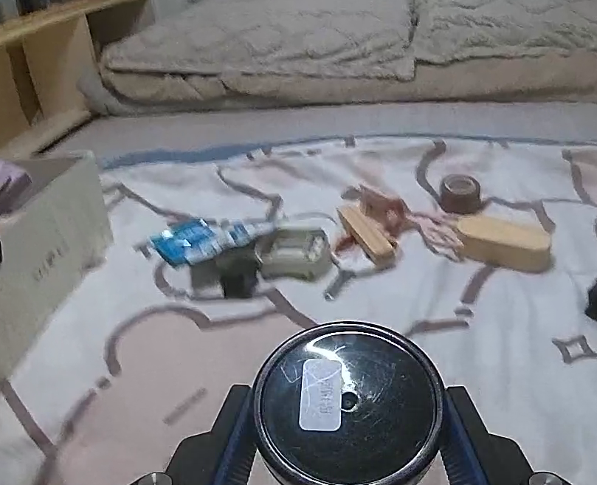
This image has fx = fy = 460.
Q: Report the depth value at the point at 426,483. Give it in millimeters. Answer in a sentence.
A: The depth of the point at 426,483 is 208mm.
Q: Any wooden block in view?
A: Yep
Q: How far away does the tape roll sit from the point where this was shot (millimeters)? Answer in a sentence.
A: The scene depth at the tape roll is 424mm.
Q: I'd like the distance from the camera to the round black tin at 344,415. Give it in millimeters. Answer in a sentence.
A: The round black tin at 344,415 lies at roughly 99mm from the camera.
